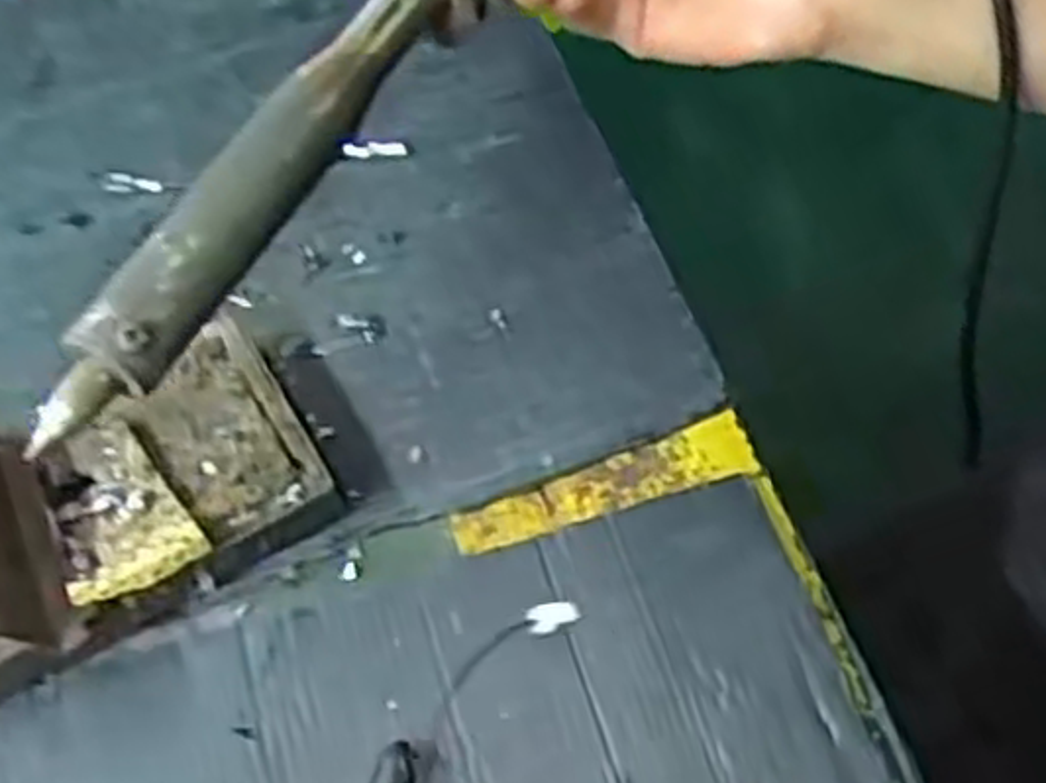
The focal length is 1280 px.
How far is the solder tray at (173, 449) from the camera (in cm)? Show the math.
Opposite edges: (64, 576), (314, 435)
True size ≈ 8.2 cm
Size in pixels = √((314 − 64)² + (576 − 435)²) = 287 px
Distance = focal length × true size ÷ size in pixels = 1280 × 8.2 ÷ 287 = 36.6 cm
